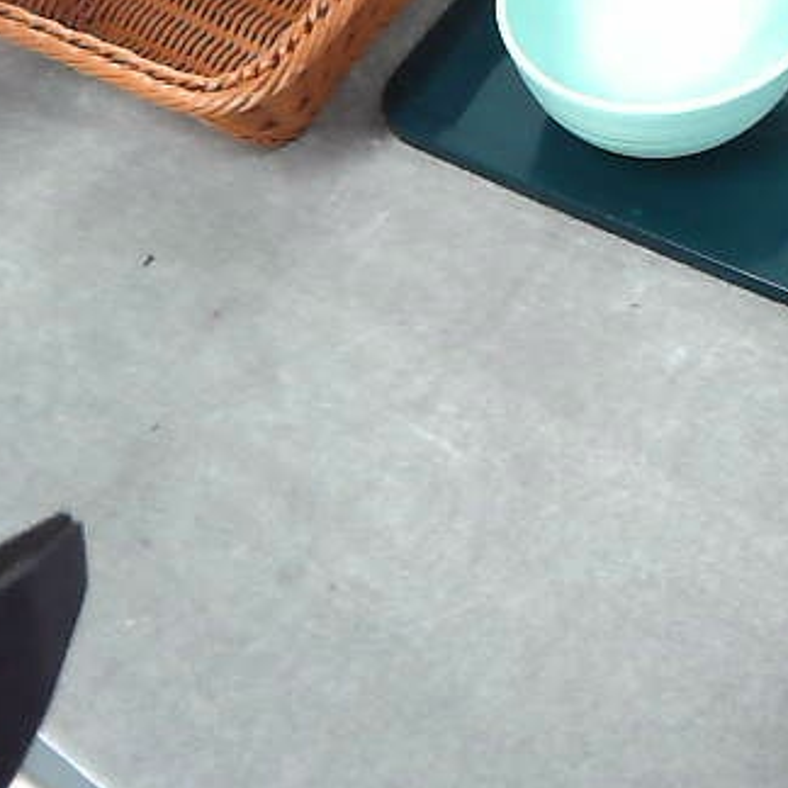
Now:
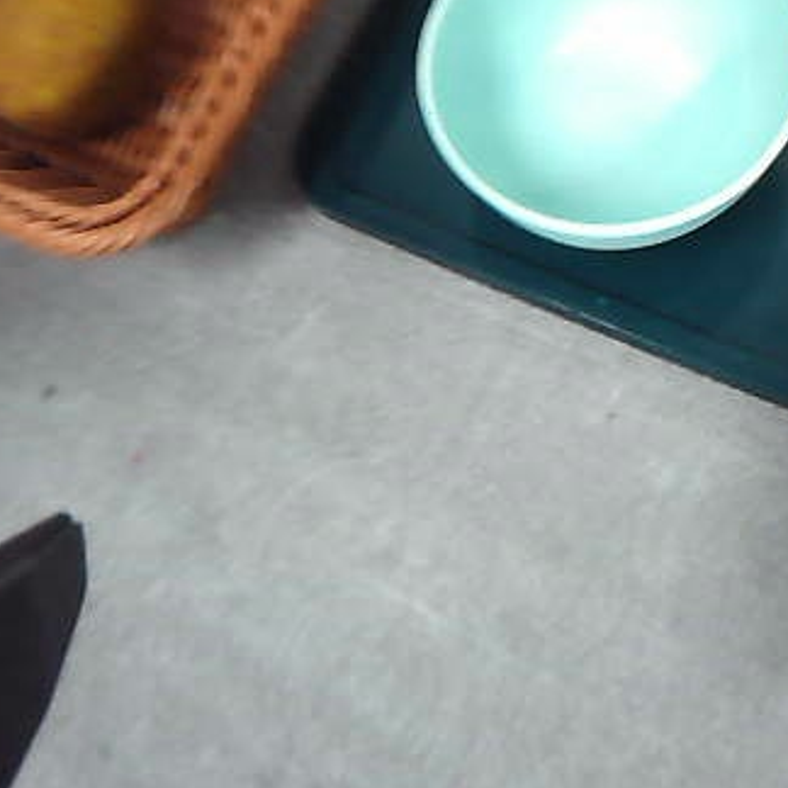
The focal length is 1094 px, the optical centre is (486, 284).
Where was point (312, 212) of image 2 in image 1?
[391, 138]
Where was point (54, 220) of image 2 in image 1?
[179, 84]
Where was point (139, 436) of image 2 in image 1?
[219, 297]
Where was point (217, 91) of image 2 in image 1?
[326, 1]
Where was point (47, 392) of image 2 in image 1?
[147, 260]
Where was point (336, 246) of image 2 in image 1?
[409, 165]
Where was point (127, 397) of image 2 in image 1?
[213, 267]
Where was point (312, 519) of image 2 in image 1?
[359, 369]
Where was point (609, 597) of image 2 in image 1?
[616, 448]
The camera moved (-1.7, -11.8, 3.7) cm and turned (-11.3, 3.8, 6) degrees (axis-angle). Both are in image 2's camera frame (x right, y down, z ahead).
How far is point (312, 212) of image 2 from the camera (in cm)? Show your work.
Same point in image 1: (391, 138)
Lens distortion: small
Corrected for the turn = (391, 138) rotated by (11.3, -3.8, -6) degrees = (284, -77)
Shift in y = -77 - 212 = -289 px
Pixels from centre = -77 - 284 = -361 px
Depth = (focal length · move down - pixels from centre · move ahead) / shift = (1094 · (-11.8) - (-361) · 3.7) / (-289) = (-12909.2 - (-1335.7)) / (-289) = -11573.5 / (-289) = 40.0 cm
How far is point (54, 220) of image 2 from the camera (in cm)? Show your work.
Same point in image 1: (179, 84)
Lens distortion: small
Corrected for the turn = (179, 84) rotated by (11.3, -3.8, -6) degrees = (46, -117)
Shift in y = -117 - 220 = -337 px
Pixels from centre = -117 - 284 = -401 px
Depth = (focal length · move down - pixels from centre · move ahead) / shift = (1094 · (-11.8) - (-401) · 3.7) / (-337) = (-12909.2 - (-1483.7)) / (-337) = -11425.5 / (-337) = 33.9 cm
